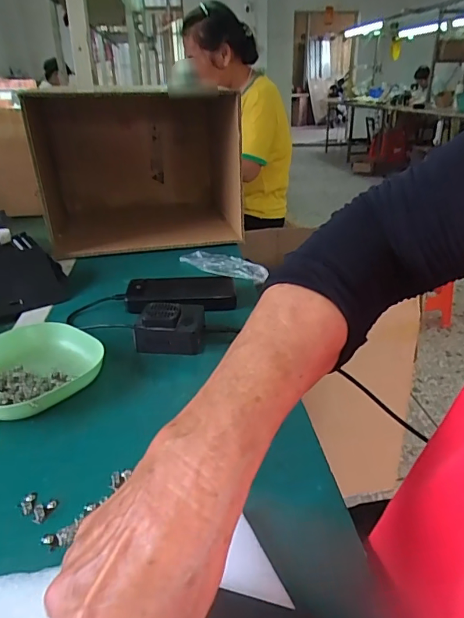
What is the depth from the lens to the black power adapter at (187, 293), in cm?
66.5
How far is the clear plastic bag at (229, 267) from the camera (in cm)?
78.8
